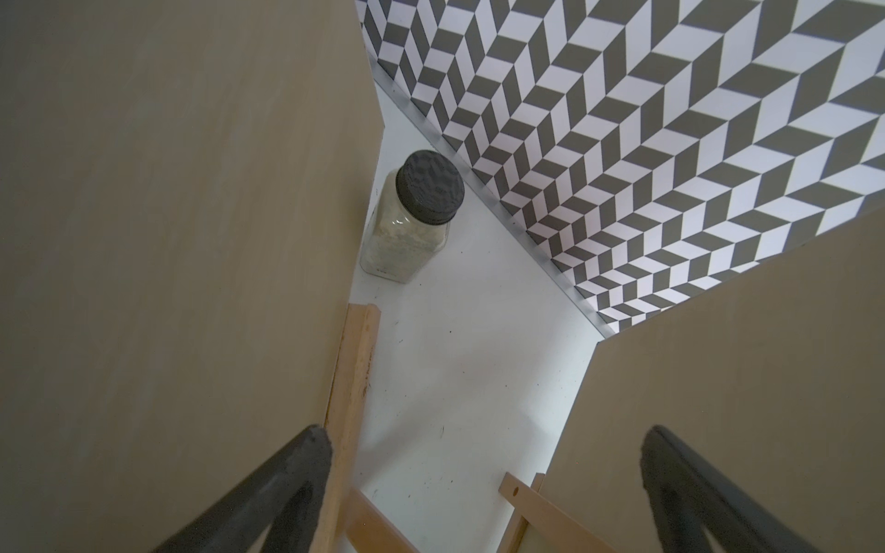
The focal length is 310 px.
<question>Find the left/right offset of the black lid located at (428, 179) relative to the tips of the gripper. (Unit: mm) Digits only. Count right as positive.</question>
<answer>-21</answer>
<question>How much more must the gripper move forward for its fingers to be level with the black lid located at (428, 179)? (Unit: mm) Digits only.</question>
<answer>164</answer>
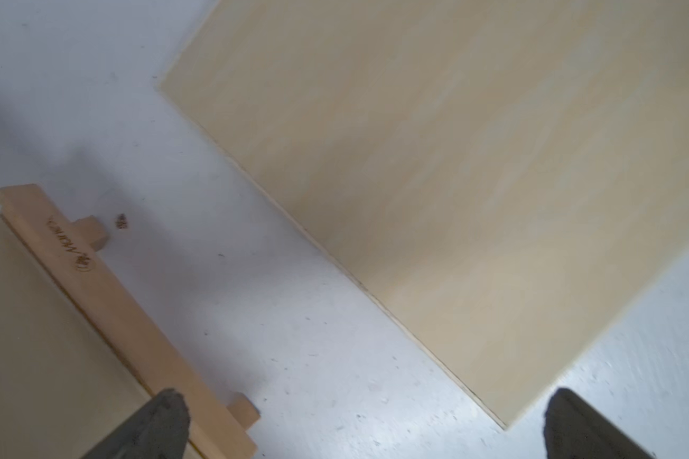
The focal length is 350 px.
<question>Find the left/right offset of the board located at (502, 89) relative to the tips of the gripper. (Unit: mm) Digits only. Count right as positive.</question>
<answer>111</answer>
<question>How much more must the gripper move forward for its fingers to be level with the board located at (502, 89)? (Unit: mm) Digits only.</question>
<answer>189</answer>
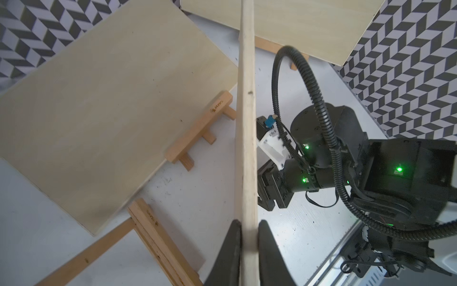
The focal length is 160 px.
<question>Find the left/right offset of the board located at (94, 116) relative to the tips of the gripper. (Unit: mm) Digits only. Positive means right.</question>
<answer>-317</answer>
<question>How much more must the gripper move forward for its fingers to be level with the wooden easel located at (143, 222)? (Unit: mm) Digits only.</question>
<answer>137</answer>
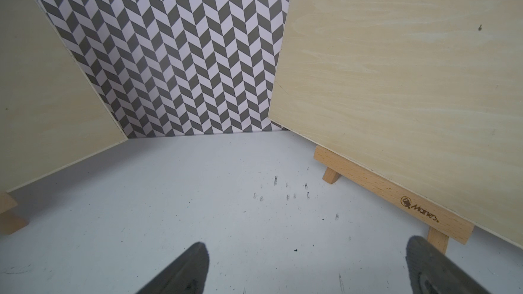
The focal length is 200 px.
<question>Find the left/right offset of the board located at (418, 82) relative to the tips of the gripper. (Unit: mm) Digits only. Count right as positive.</question>
<answer>133</answer>
<question>How much more must the gripper move forward for its fingers to be level with the small wooden easel located at (448, 224)? (Unit: mm) Digits only.</question>
<answer>83</answer>
